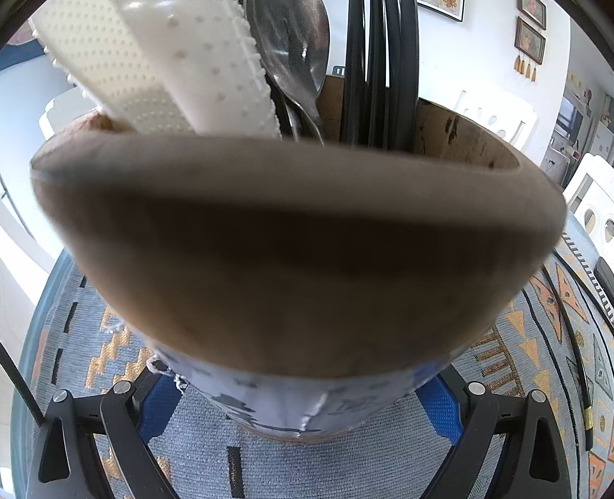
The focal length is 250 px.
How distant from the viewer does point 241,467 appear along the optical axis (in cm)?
7.6

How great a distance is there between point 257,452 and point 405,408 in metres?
0.071

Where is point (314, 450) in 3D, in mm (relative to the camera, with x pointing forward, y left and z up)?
(84, -4, -86)

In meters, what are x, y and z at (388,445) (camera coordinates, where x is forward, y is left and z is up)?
(0.085, -0.038, -0.087)

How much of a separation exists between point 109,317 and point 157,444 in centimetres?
8.2

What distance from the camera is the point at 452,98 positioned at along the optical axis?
0.693m

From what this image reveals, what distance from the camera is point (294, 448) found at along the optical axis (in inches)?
3.33

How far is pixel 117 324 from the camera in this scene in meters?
0.114

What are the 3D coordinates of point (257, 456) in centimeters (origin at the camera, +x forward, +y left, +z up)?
(8.0, 2.0, -8.7)

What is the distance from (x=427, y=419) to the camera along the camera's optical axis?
0.094m

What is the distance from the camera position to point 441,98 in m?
0.777

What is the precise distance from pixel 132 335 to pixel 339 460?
124 mm

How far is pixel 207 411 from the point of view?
0.092 m

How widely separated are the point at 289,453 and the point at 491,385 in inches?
4.57

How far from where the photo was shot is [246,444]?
0.084 m

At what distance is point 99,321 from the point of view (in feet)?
0.371

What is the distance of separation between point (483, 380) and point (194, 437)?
153 mm

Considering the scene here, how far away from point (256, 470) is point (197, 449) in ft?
0.091
